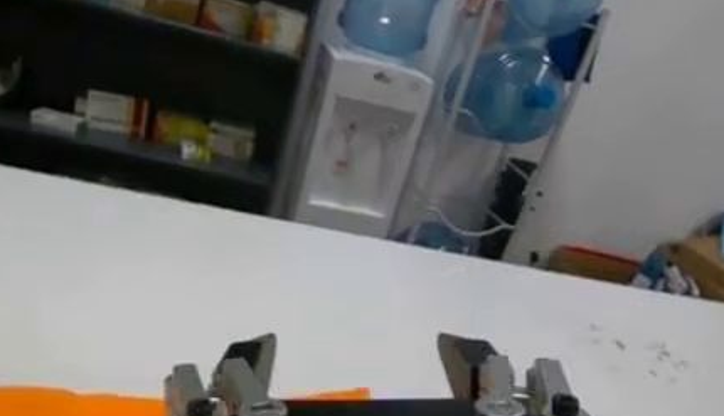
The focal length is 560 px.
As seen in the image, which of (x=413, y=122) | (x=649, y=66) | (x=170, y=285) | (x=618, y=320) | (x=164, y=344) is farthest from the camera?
(x=649, y=66)

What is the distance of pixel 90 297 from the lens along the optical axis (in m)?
0.40

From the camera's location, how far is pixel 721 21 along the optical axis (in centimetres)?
202.5

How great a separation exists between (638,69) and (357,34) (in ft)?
3.71

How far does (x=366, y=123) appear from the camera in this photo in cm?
156.6

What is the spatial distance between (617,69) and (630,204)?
56.2 cm

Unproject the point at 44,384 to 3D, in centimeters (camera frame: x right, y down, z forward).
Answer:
(-18.7, 10.4, 31.4)

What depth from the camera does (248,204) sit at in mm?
1919

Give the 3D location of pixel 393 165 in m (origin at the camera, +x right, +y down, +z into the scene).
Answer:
(0.089, -0.123, 1.642)

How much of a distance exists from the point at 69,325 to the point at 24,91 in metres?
1.66

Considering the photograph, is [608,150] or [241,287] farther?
[608,150]

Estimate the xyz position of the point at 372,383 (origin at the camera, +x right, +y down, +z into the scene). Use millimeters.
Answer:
(7, 128, 404)

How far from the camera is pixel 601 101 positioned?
2079mm

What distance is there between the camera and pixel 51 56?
66.24 inches

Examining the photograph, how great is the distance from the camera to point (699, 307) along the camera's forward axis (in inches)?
29.00

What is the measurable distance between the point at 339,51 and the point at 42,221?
1194mm

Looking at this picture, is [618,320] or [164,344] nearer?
[164,344]

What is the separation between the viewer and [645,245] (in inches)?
93.04

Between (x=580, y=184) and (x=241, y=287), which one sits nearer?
(x=241, y=287)

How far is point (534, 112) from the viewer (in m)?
1.54

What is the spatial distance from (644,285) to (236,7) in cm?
175.9

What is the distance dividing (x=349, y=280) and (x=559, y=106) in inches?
49.70

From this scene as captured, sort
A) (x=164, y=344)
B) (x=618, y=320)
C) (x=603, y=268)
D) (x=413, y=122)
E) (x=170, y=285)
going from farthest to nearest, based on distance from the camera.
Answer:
(x=603, y=268), (x=413, y=122), (x=618, y=320), (x=170, y=285), (x=164, y=344)
